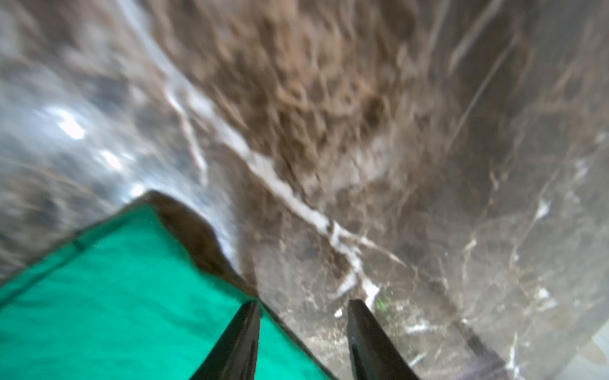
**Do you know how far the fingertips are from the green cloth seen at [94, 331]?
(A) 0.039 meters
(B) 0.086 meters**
B

